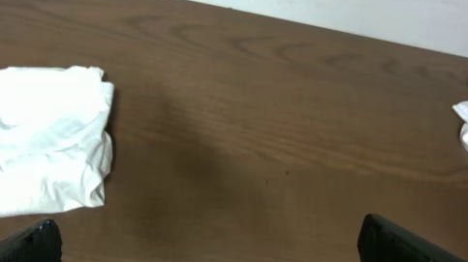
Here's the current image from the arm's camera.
Robot self-check: advance 4 in in gripper direction; still short of the white cloth at x=32, y=166? Write 1 for yes and 0 for no.
Answer: 1
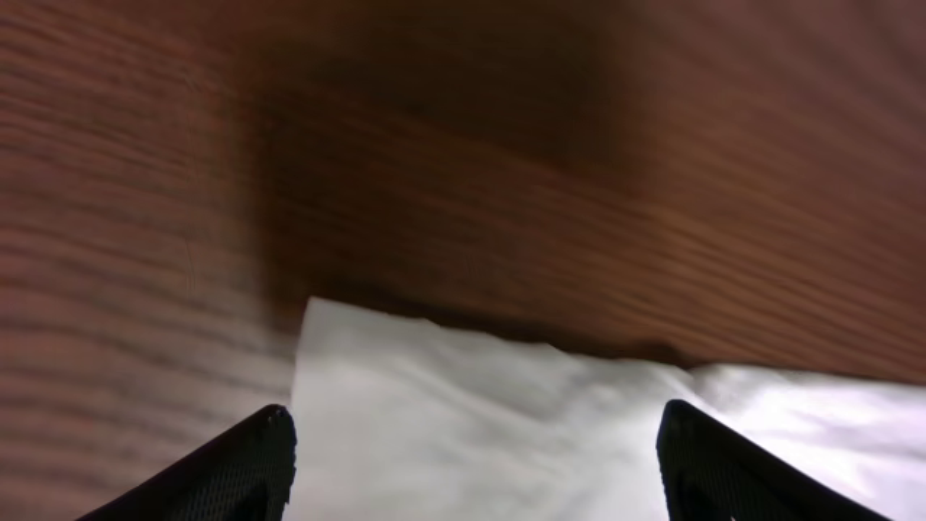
Robot self-check: advance 1 in in gripper direction; still short of the white cloth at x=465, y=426? Write 1 for yes and 0 for no.
Answer: 1
